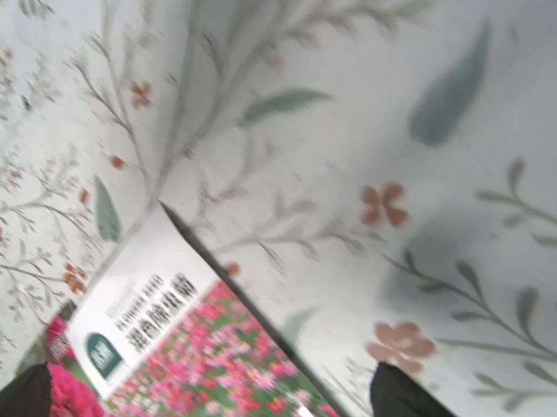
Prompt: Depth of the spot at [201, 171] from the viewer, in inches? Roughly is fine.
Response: 5 in

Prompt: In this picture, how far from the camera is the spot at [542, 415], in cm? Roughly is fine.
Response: 12 cm

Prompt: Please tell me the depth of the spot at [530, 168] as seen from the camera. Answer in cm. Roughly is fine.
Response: 10 cm

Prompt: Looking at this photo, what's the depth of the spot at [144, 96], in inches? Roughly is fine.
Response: 5 in

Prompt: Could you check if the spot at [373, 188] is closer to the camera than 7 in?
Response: Yes

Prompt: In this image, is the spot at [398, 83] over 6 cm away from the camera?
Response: Yes

